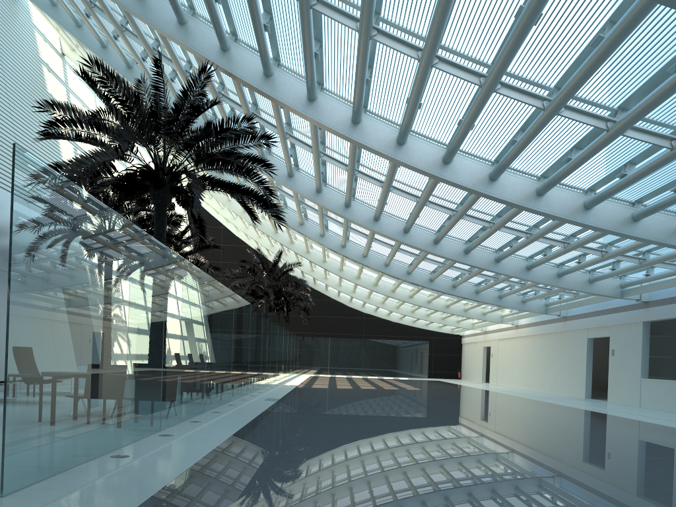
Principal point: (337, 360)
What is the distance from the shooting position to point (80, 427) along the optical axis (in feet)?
18.3

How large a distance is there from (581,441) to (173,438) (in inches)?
248

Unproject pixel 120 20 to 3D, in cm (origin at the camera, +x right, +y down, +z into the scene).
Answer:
(-534, -834, 1413)

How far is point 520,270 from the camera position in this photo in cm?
1720

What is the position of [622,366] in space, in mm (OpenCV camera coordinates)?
(9252, 198, 18694)

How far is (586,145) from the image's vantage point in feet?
31.1

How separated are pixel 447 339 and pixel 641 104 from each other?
35.0m

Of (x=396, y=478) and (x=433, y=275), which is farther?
(x=433, y=275)

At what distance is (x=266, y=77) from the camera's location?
11051 mm

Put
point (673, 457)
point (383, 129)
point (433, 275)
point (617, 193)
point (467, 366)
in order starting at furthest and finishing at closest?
point (467, 366) > point (433, 275) > point (383, 129) > point (617, 193) > point (673, 457)

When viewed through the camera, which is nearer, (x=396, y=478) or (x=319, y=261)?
(x=396, y=478)

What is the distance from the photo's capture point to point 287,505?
14.9 ft

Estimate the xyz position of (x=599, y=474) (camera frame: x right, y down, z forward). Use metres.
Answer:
(2.90, 1.26, 6.39)

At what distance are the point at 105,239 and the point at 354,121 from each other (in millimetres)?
6571

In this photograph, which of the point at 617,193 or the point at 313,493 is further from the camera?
the point at 617,193

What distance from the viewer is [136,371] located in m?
7.15

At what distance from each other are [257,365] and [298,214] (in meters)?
6.48

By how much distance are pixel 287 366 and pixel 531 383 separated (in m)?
12.6

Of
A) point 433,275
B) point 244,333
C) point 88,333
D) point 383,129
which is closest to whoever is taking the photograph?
point 88,333

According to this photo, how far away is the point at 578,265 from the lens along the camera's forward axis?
15746 mm

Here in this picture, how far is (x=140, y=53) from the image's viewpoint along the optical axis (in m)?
15.6

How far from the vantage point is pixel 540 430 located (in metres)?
10.7

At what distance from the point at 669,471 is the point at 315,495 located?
4.49m
